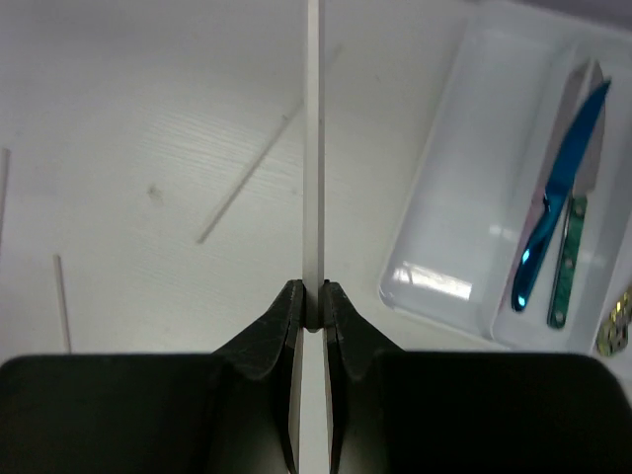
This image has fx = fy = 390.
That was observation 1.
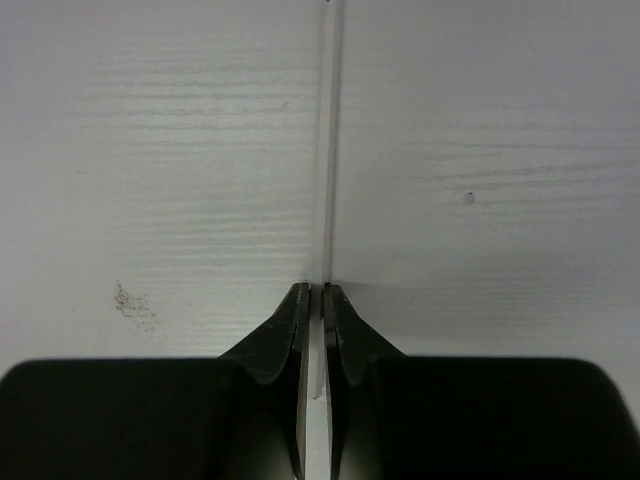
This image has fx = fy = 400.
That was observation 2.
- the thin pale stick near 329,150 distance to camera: 13.9 centimetres
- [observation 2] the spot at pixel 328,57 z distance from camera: 13.2 centimetres
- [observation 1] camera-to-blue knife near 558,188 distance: 33.1 centimetres
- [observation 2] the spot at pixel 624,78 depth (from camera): 12.2 centimetres
